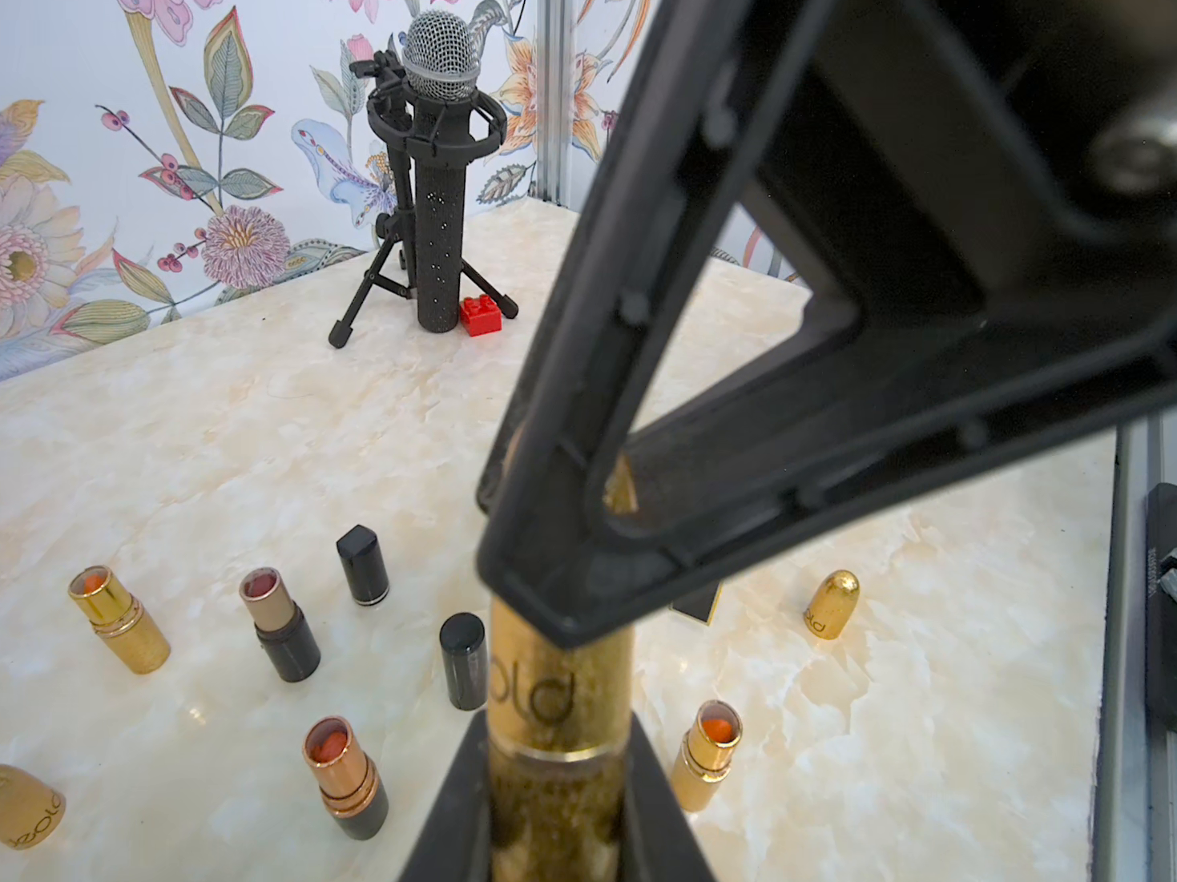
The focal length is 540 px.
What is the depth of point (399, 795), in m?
0.231
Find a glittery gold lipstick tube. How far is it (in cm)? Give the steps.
Pixel: (124, 624)
Edge pixels: (78, 574), (160, 664)
Apparent span = √((160 − 78)² + (664 − 574)²) = 122 px
Physical span ≈ 5.8 cm
Distance from the camera = focal length × physical span ÷ apparent span = 540 × 5.8 ÷ 122 = 25.7 cm
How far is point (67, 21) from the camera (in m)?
0.413
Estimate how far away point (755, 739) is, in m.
0.253
